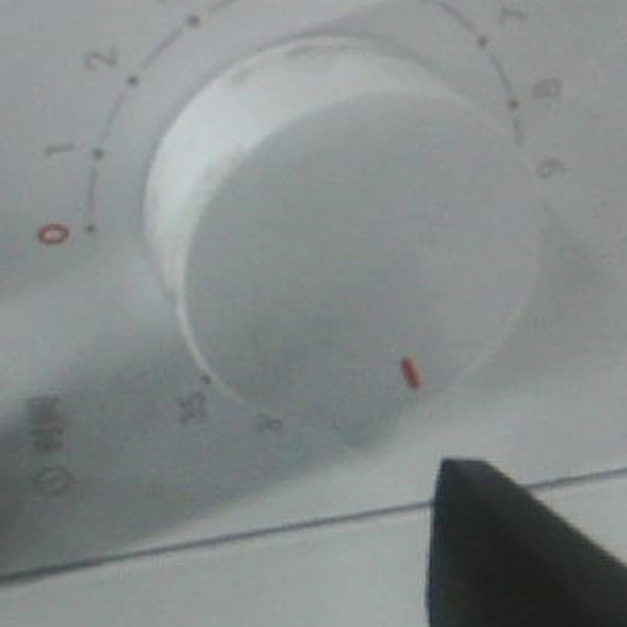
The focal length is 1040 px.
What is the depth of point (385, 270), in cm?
9.6
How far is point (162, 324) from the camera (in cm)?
11.2
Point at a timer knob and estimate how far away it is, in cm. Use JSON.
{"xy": [343, 246], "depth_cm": 9.4}
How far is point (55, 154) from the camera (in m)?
0.102
